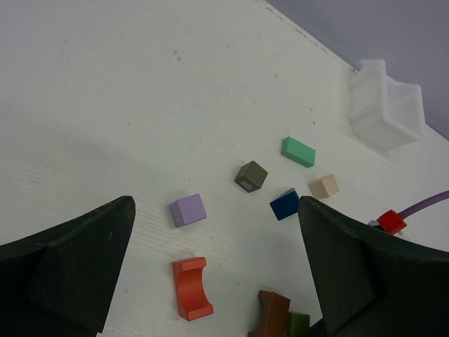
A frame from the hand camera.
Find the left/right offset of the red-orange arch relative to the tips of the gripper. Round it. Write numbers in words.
Three centimetres to the left
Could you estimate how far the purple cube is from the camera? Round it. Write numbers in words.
Thirty-one centimetres
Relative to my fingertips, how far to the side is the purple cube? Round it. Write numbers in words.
Four centimetres to the left
